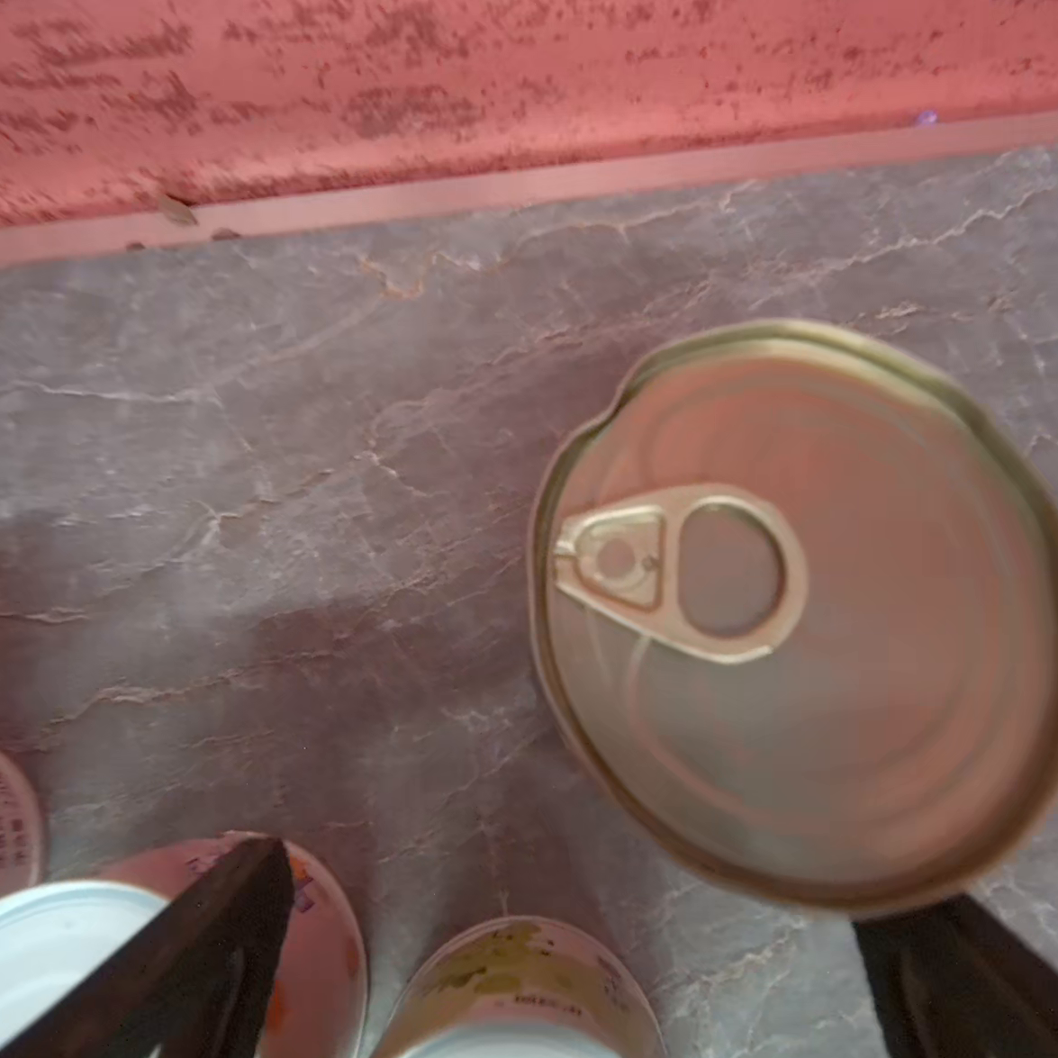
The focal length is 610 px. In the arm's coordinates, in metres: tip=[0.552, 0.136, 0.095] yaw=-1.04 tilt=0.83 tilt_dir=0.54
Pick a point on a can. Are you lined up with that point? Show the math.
Can: pixel (808, 620)
Spot straight below the gripper: (566, 833)
Offset right in the image ≈ 0.032 m
Offset up in the image ≈ 0.031 m
Image right, in the arm's axes = (cos(yaw), sin(yaw)) = (cos(-1.04), sin(-1.04)) = (0.506, -0.862)
Image up, in the arm's axes = (-sin(yaw), cos(yaw)) = (0.862, 0.506)
Move = offset right * image right + offset up * image up = 0.032 * (0.506, -0.862) + 0.031 * (0.862, 0.506) = (0.043, -0.012) m
New position = tip + move = (0.552, 0.136) + (0.043, -0.012) = (0.595, 0.124) m
Distance to move = sqrt(0.043^2 + (-0.012)^2) = 0.045 m
Lined up (within 0.02 m)? 0.045 >= 0.02, so no
